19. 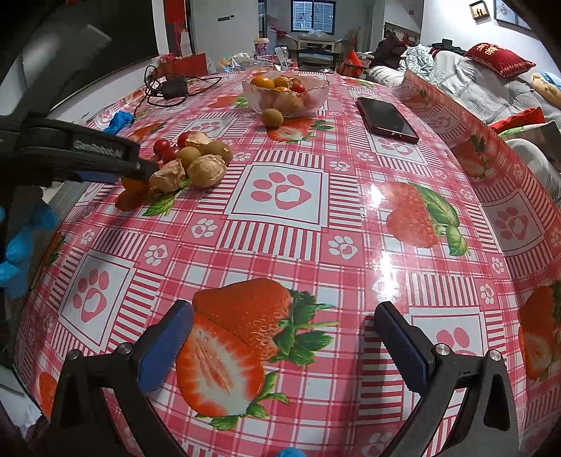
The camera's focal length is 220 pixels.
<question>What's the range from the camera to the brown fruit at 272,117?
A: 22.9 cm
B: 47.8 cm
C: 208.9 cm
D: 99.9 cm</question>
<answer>A</answer>
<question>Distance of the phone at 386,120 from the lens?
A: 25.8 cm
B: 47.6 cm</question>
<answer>A</answer>
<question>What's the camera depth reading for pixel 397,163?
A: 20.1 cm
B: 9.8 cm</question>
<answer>A</answer>
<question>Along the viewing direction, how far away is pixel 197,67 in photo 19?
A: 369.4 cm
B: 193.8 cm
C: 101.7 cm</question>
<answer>B</answer>
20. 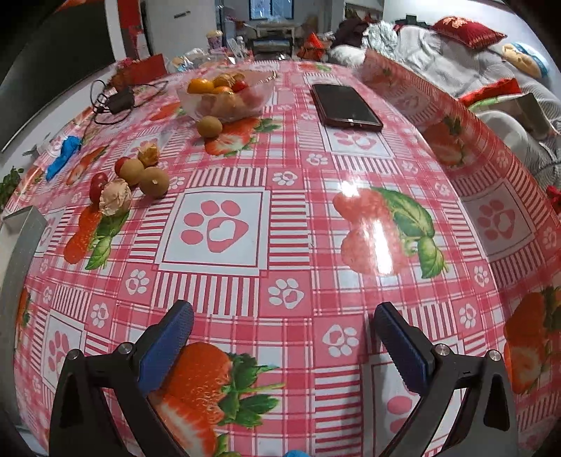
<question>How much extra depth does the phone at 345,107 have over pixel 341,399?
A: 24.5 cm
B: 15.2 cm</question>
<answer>B</answer>
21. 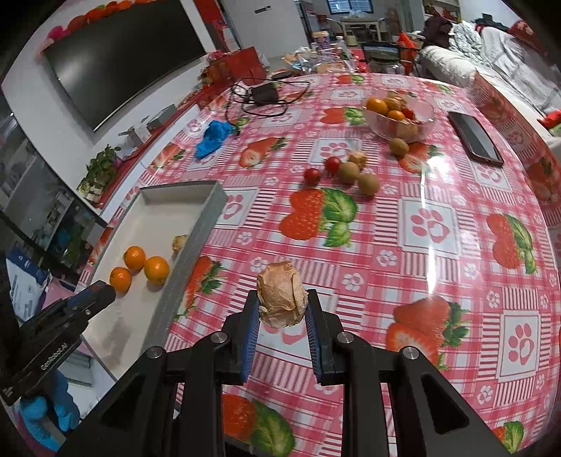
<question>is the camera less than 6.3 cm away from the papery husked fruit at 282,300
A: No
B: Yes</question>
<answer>A</answer>
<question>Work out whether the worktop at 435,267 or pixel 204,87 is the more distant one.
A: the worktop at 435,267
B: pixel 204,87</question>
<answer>B</answer>
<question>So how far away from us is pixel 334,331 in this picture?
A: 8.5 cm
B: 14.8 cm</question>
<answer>A</answer>
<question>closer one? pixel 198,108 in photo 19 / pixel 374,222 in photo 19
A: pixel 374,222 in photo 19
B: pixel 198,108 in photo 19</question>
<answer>A</answer>
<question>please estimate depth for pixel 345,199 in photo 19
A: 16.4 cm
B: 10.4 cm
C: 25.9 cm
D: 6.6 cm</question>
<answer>A</answer>
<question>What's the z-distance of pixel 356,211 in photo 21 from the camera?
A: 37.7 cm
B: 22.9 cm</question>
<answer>B</answer>
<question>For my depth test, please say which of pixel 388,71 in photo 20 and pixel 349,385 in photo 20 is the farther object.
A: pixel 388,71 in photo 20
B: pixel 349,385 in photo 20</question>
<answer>A</answer>
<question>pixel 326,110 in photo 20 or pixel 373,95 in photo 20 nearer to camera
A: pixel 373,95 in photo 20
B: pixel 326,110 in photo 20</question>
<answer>B</answer>
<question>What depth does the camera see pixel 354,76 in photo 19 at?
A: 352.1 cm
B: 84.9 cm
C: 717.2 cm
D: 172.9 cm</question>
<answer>D</answer>
